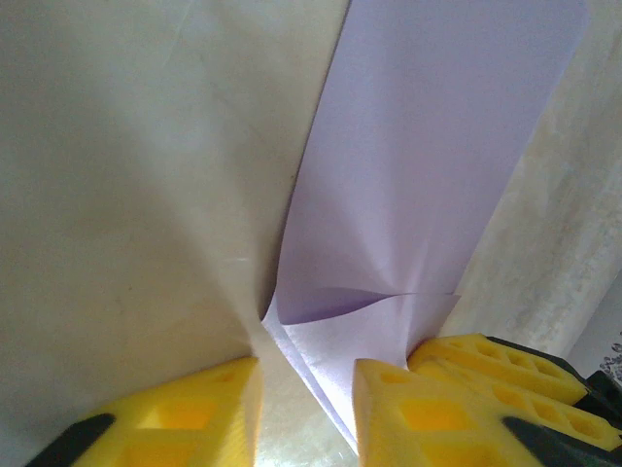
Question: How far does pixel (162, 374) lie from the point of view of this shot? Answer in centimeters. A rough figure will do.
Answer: 7 centimeters

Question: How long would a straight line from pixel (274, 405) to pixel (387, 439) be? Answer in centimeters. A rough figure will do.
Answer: 5 centimeters

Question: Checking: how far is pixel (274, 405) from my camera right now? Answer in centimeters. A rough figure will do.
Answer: 11 centimeters

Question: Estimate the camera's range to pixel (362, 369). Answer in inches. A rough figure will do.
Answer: 3 inches

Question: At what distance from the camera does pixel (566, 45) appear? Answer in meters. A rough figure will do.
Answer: 0.13 meters

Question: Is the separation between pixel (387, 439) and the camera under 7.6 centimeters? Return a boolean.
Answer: true

